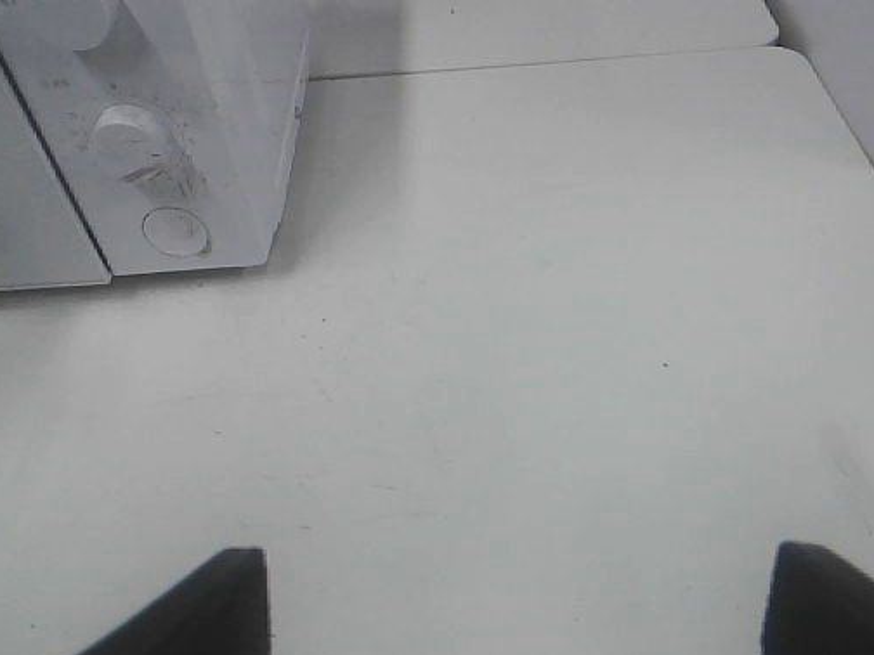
From the image, the width of the button seen at (176, 233) is estimated at 3.5 cm.
The range from the camera to the button seen at (176, 233) is 50.2 cm.
